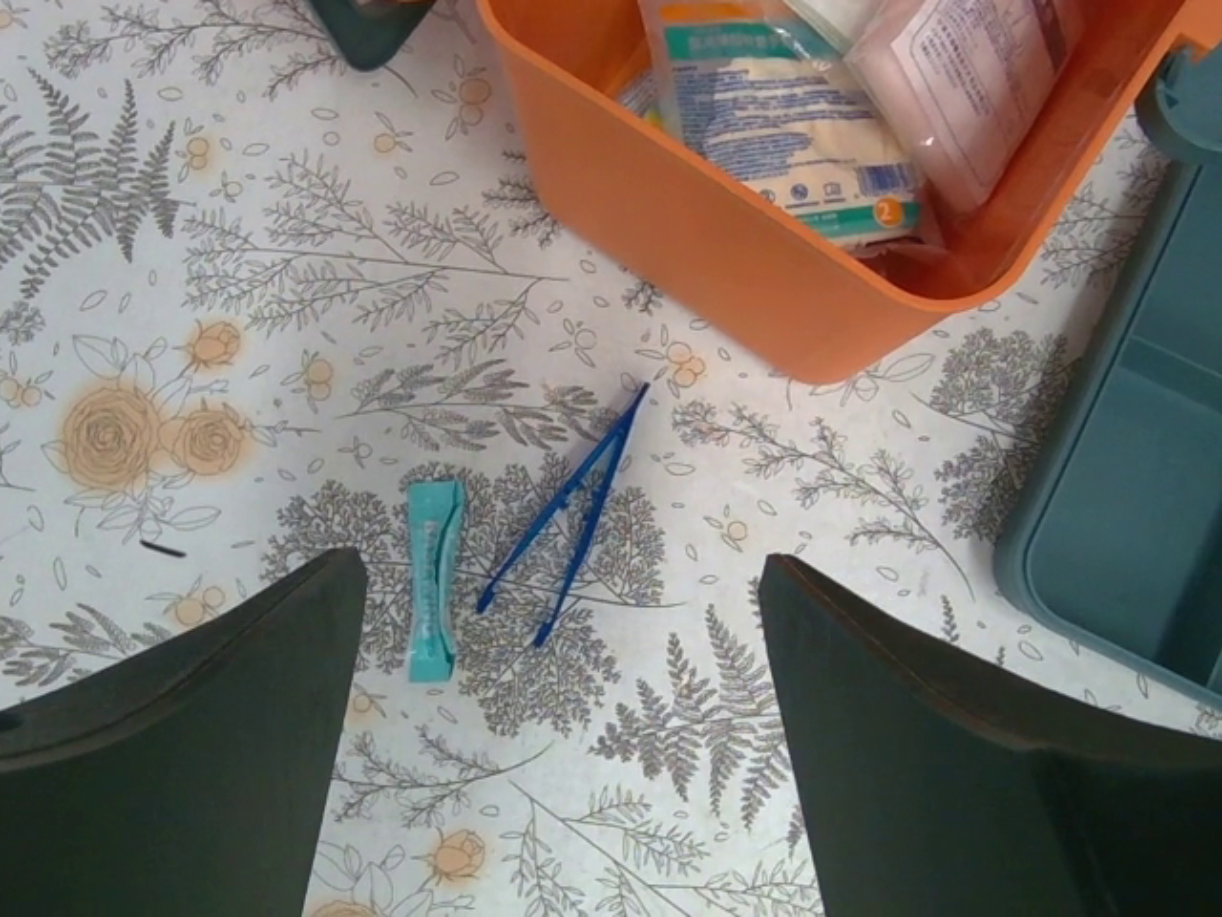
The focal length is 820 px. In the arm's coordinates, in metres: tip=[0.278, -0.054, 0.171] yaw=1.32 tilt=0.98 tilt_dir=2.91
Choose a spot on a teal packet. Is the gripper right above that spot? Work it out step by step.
Teal packet: at (440, 495)
Spot straight below the gripper: (585, 564)
Error right in the image: about -0.055 m
Error up in the image: about 0.026 m
Image right, in the arm's axes = (cos(yaw), sin(yaw)) = (cos(1.32), sin(1.32)) = (0.248, 0.969)
Image up, in the arm's axes = (-sin(yaw), cos(yaw)) = (-0.969, 0.248)
Move = error right * image right + error up * image up = -0.055 * (0.248, 0.969) + 0.026 * (-0.969, 0.248) = (-0.039, -0.047) m
Target = tip + move = (0.278, -0.054) + (-0.039, -0.047) = (0.239, -0.101) m
Distance to move = sqrt((-0.039)^2 + (-0.047)^2) = 0.061 m
Lined up (within 0.02 m)? 0.061 >= 0.02, so no
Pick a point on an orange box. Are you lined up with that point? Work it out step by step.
Orange box: at (812, 310)
Spot straight below the gripper: (585, 564)
Error right in the image: about 0.067 m
Error up in the image: about 0.072 m
Image right, in the arm's axes = (cos(yaw), sin(yaw)) = (cos(1.32), sin(1.32)) = (0.248, 0.969)
Image up, in the arm's axes = (-sin(yaw), cos(yaw)) = (-0.969, 0.248)
Move = error right * image right + error up * image up = 0.067 * (0.248, 0.969) + 0.072 * (-0.969, 0.248) = (-0.053, 0.083) m
Target = tip + move = (0.278, -0.054) + (-0.053, 0.083) = (0.225, 0.029) m
Distance to move = sqrt((-0.053)^2 + 0.083^2) = 0.098 m
Lined up (within 0.02 m)? 0.098 >= 0.02, so no
